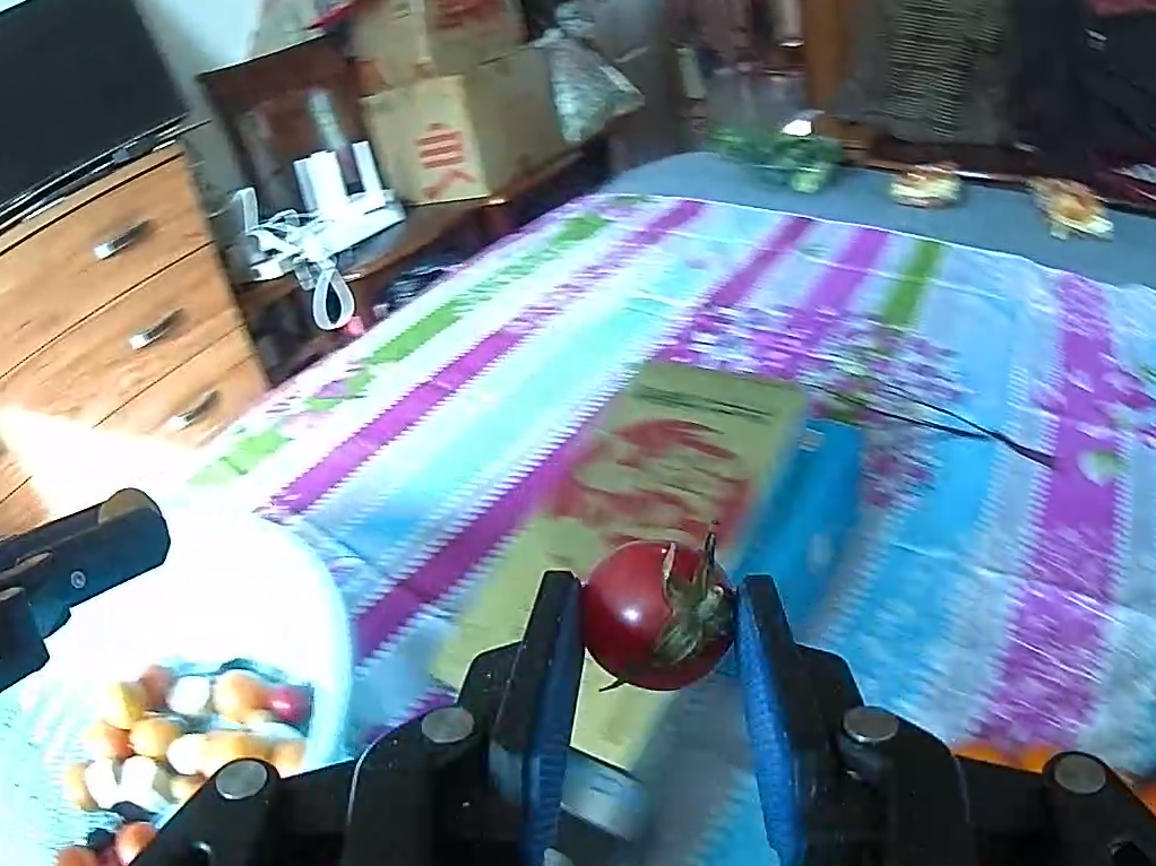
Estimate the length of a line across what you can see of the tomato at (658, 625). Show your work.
Actual size: about 2.7 cm
Endpoints: (652, 540), (663, 690)
Apparent size = sqrt((663 - 652)^2 + (690 - 540)^2) = 150 px
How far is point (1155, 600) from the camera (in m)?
0.399
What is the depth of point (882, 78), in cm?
167.8
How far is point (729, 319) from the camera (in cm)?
76.8
